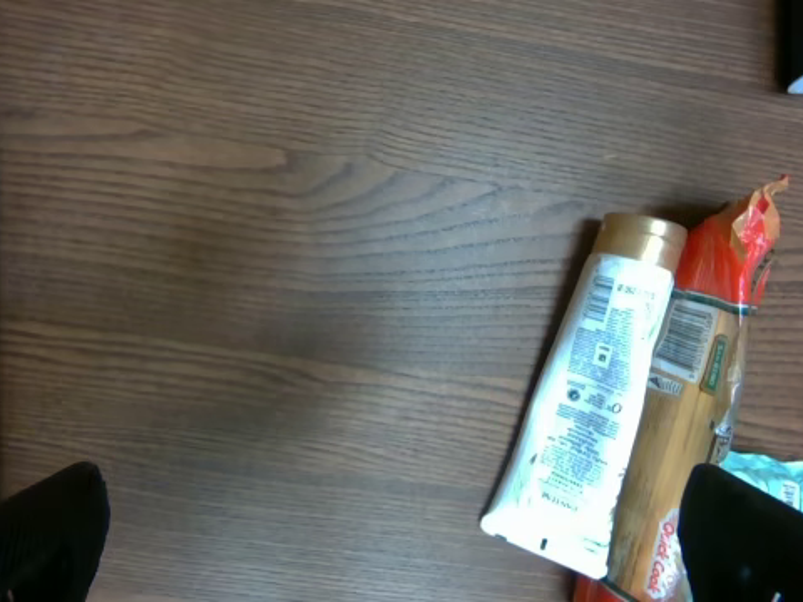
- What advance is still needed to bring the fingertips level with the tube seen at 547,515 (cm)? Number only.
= 16.8
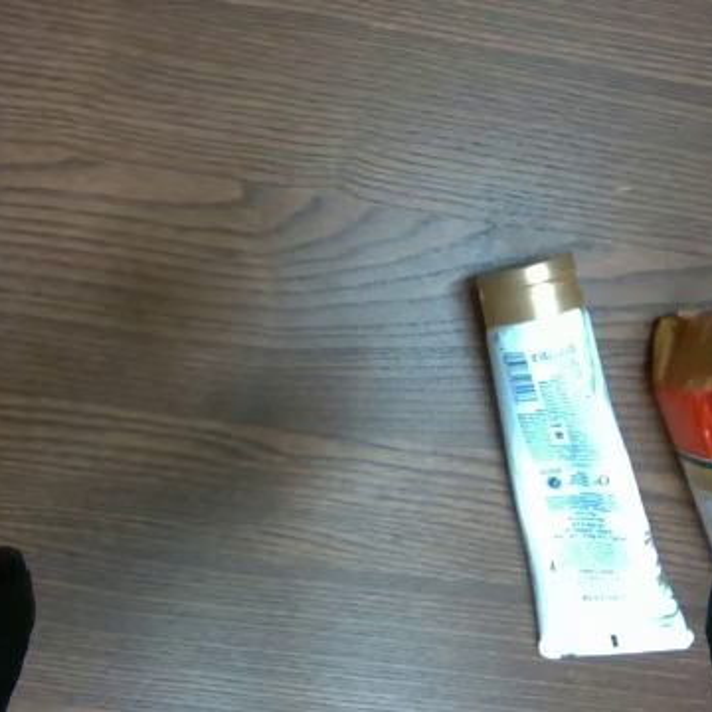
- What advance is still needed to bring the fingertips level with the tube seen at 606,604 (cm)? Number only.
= 16.1
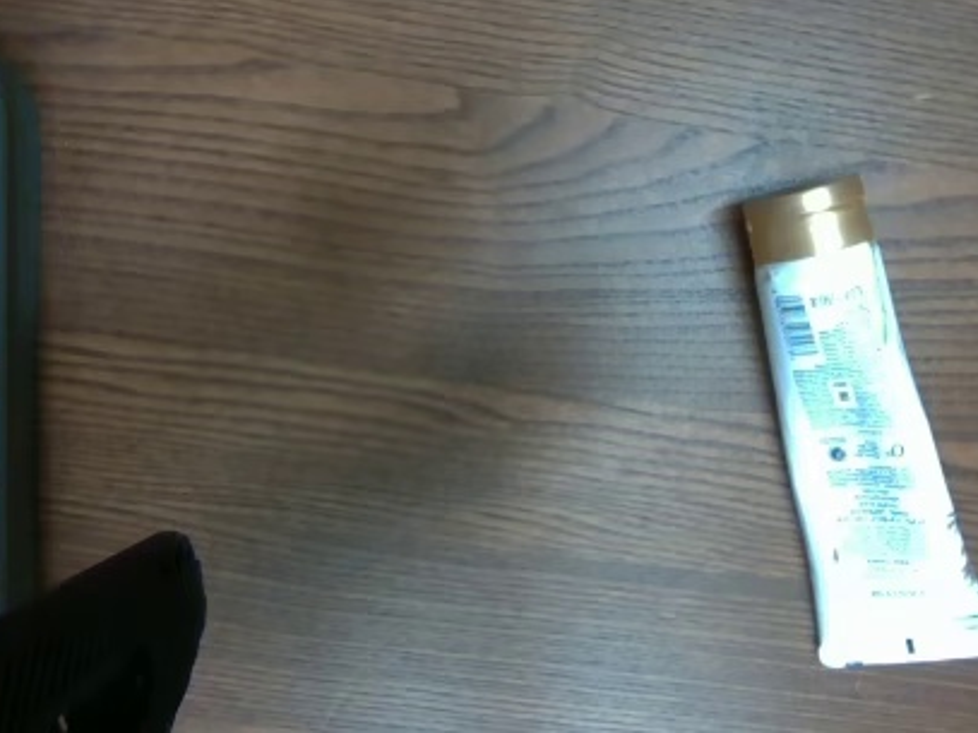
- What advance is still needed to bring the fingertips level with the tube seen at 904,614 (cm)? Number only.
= 15.9
